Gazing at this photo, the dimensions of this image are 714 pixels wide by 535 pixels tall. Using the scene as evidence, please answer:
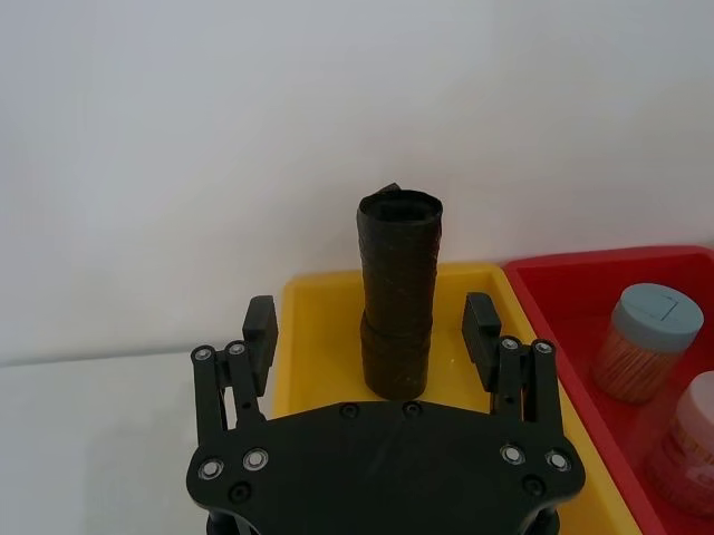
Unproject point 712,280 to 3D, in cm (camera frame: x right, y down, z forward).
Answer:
(30.1, 1.0, 36.7)

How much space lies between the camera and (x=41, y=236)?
1.125ft

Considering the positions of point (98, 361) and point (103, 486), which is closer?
point (103, 486)

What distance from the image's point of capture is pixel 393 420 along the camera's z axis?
0.113 m

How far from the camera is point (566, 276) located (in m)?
0.378

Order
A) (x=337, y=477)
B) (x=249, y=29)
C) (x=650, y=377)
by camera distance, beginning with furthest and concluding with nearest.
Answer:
(x=650, y=377) → (x=249, y=29) → (x=337, y=477)

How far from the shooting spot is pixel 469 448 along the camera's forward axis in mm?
104

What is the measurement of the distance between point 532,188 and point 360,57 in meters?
0.163

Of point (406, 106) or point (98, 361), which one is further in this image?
point (98, 361)

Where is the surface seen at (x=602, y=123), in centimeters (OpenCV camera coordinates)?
(17.4, -10.3, 30.7)

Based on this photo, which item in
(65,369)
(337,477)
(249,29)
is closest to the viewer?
(337,477)

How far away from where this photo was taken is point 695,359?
37.9 centimetres

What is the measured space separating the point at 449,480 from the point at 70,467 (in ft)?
1.149

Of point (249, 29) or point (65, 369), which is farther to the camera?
point (65, 369)

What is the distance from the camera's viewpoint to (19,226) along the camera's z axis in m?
0.336

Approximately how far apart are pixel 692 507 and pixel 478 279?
8.02 inches

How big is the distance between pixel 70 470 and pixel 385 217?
30.4 centimetres

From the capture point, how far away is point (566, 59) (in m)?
0.279

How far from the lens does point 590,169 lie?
1.073ft

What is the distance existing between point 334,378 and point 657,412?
0.850 ft

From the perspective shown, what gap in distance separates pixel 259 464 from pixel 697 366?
16.45 inches

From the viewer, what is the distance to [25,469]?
0.332 metres

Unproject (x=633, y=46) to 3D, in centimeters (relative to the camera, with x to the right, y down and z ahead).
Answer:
(17.8, -14.3, 27.9)
